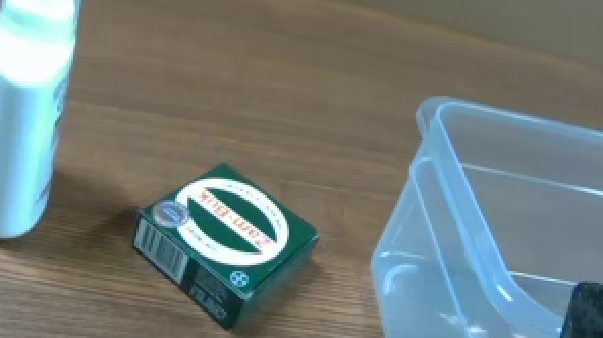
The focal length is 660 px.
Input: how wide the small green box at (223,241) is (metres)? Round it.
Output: 0.07 m.
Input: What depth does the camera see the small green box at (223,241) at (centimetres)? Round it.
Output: 30 cm.
